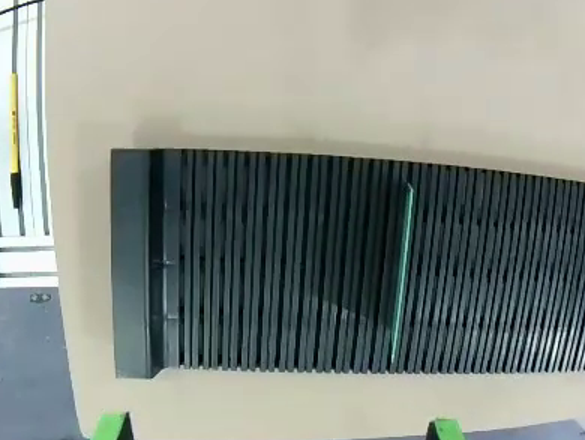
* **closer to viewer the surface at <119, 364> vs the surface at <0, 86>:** the surface at <119, 364>
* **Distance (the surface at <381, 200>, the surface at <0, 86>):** 0.43 metres
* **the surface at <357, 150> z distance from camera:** 0.43 metres
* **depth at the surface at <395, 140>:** 0.43 metres
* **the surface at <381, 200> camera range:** 0.42 metres
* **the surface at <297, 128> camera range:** 0.43 metres
